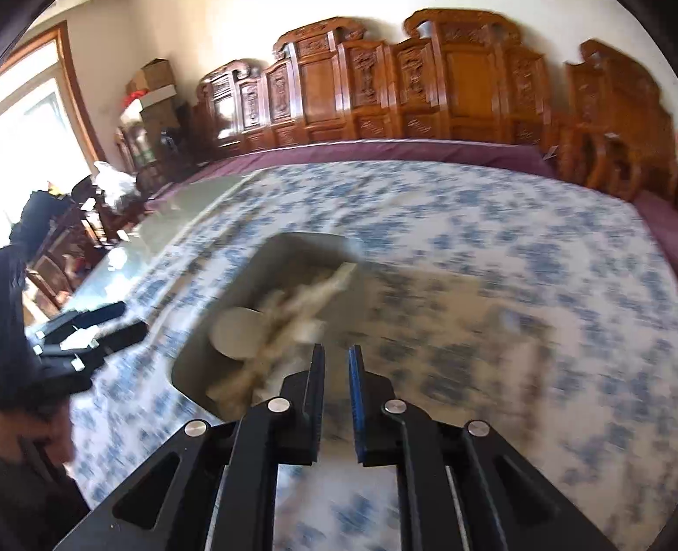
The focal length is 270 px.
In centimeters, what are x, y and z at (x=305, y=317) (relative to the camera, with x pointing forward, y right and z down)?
(25.3, -3.2, 4.0)

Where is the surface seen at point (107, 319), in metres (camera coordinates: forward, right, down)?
(0.190, -0.229, 0.041)

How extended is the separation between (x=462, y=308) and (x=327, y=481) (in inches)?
7.85

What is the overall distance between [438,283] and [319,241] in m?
0.139

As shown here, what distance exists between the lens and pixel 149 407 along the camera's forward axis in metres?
0.222

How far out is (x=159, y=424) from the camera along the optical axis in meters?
0.204

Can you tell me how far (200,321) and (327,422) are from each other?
15.0cm

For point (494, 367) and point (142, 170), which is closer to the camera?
point (494, 367)

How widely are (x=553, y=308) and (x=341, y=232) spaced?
0.295 m

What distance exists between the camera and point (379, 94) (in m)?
1.009

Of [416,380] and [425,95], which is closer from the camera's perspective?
[416,380]

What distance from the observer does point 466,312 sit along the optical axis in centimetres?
24.2

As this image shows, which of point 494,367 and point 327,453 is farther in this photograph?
point 494,367

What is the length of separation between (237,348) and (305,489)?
0.145 meters

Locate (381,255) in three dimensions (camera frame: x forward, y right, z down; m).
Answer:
(0.329, 0.052, -0.024)

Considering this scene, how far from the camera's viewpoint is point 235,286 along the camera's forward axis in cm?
27.1

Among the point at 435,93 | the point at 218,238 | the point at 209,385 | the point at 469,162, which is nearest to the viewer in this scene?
the point at 209,385

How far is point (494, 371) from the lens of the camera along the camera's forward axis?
0.192 meters

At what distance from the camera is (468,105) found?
0.863 metres

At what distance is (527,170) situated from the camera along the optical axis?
67.6 cm

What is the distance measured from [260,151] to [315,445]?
159.1cm

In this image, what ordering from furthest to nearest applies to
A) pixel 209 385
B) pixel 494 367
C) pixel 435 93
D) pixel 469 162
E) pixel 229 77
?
1. pixel 229 77
2. pixel 435 93
3. pixel 469 162
4. pixel 209 385
5. pixel 494 367

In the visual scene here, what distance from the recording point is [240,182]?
0.660 metres
